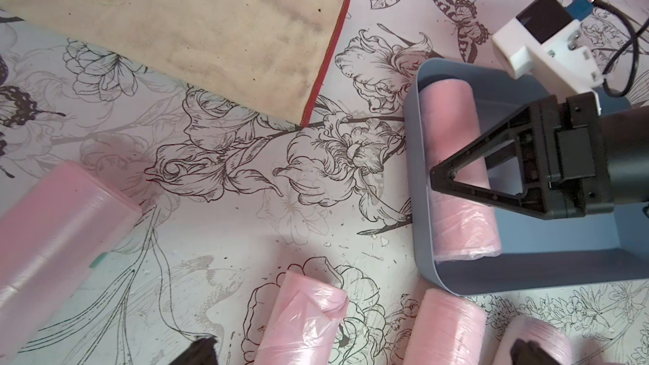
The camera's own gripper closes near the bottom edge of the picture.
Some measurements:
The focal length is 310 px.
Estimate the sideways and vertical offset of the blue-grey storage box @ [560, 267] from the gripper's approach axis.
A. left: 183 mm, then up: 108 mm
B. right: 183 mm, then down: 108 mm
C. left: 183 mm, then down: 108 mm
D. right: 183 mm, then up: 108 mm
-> B
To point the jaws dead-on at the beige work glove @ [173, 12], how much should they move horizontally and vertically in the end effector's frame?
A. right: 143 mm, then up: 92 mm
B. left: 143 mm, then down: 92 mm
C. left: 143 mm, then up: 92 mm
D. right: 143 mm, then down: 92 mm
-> C
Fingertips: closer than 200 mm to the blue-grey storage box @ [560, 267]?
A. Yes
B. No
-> B
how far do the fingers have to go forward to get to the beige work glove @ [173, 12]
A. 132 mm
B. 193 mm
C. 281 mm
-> B
